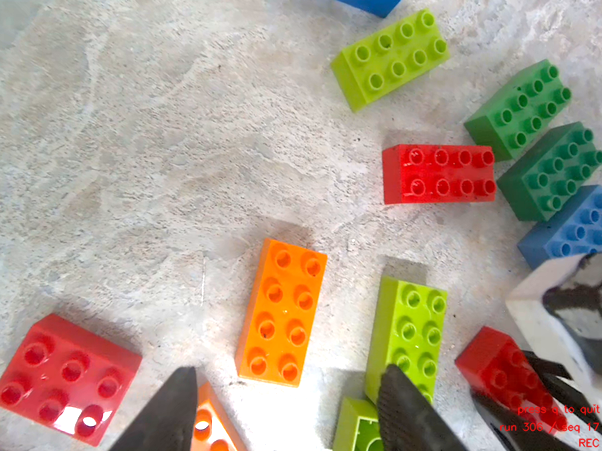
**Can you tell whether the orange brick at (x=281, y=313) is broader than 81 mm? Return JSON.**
{"answer": false}

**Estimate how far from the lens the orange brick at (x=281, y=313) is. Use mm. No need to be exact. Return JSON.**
{"answer_mm": 161}

